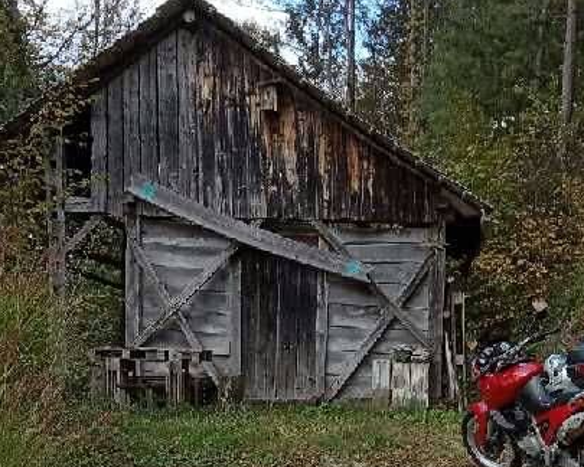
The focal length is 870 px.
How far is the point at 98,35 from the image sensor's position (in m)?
14.7

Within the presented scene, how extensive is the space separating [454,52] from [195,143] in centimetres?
996

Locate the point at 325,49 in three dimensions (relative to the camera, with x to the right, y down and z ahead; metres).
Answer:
(0.96, -5.34, 25.27)

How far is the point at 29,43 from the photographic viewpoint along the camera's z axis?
29.1ft

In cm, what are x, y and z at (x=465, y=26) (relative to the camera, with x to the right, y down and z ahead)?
(387, -463, 1945)

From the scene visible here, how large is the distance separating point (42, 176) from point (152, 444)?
8.96ft

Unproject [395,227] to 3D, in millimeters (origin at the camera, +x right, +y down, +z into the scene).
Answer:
(1390, -87, 11623)

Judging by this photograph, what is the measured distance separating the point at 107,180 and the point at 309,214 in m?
2.62

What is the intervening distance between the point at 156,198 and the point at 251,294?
5.90 feet

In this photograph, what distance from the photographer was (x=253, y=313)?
11.6 metres

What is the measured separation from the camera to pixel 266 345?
459 inches

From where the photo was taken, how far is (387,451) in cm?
840

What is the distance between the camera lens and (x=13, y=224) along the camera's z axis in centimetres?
703

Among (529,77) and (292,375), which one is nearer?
(292,375)

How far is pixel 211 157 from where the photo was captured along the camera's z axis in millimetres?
11302

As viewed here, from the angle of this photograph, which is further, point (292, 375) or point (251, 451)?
point (292, 375)

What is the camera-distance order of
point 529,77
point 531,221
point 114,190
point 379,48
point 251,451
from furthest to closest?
point 379,48
point 529,77
point 531,221
point 114,190
point 251,451

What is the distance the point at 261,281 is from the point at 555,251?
6797 millimetres

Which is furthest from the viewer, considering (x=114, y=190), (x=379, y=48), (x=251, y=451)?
(x=379, y=48)

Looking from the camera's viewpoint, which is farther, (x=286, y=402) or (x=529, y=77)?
(x=529, y=77)

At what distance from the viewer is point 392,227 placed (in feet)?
38.2

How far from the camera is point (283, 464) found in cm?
776

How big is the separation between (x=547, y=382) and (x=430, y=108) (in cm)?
1433
